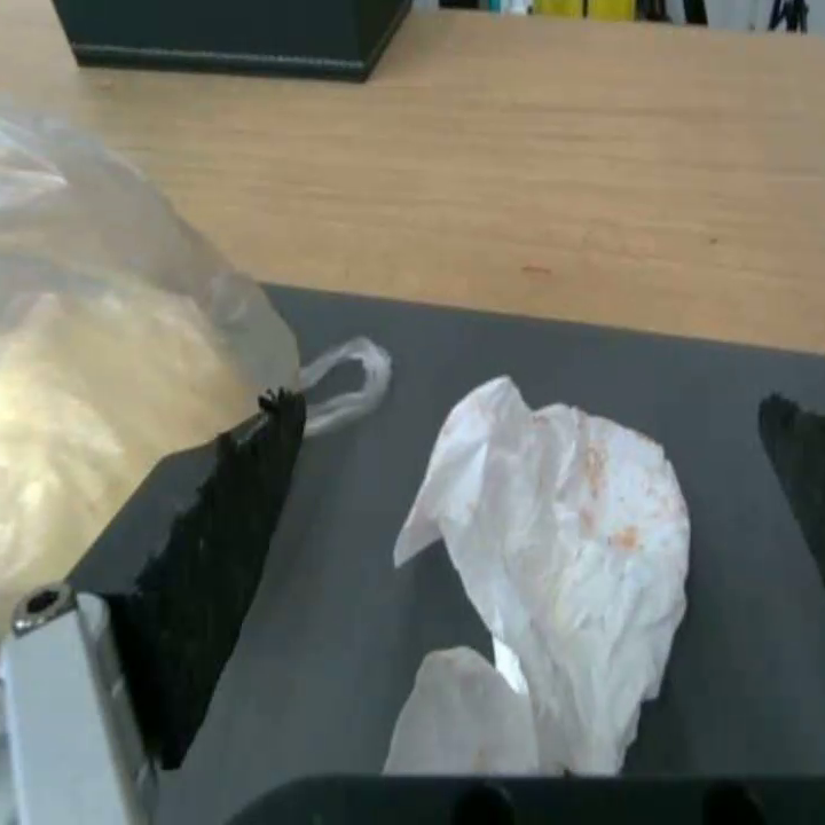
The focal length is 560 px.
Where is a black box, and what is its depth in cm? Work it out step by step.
Location: (312, 38)
Edge pixels: (68, 40), (389, 40)
Size in the image = 389 - 68 = 321 px
Physical size ~ 21.5 cm
Distance from the camera = focal length * physical size / size in the image = 560 * 21.5 / 321 = 37.5 cm
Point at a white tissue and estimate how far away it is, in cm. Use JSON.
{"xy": [556, 508], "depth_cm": 12.6}
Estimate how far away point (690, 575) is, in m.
0.156
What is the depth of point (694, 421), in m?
0.188
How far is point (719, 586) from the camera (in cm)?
15.4
